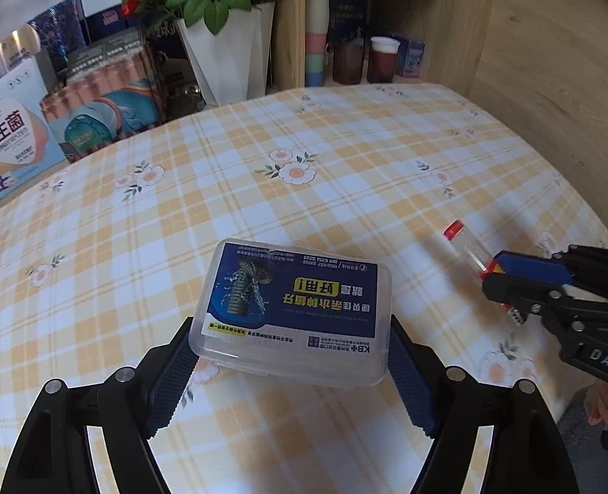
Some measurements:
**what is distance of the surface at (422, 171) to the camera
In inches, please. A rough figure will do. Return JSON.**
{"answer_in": 12}

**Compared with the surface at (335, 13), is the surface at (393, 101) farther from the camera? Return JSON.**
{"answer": false}

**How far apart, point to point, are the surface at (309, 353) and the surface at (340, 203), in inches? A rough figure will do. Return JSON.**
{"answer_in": 7}

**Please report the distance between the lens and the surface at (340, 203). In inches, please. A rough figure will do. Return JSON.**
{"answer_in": 10}

